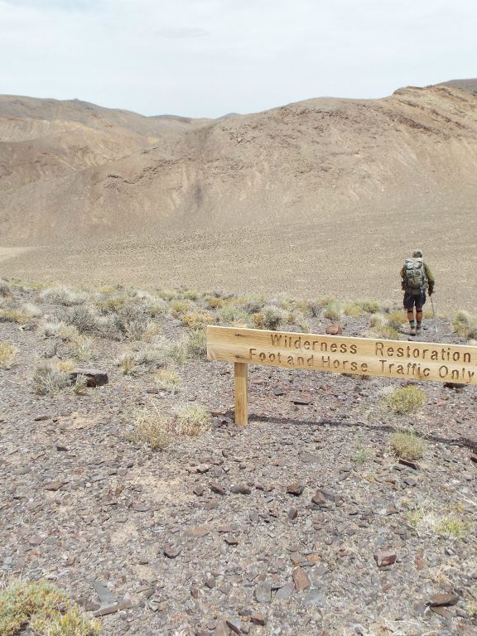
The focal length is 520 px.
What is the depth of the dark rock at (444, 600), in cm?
347.5
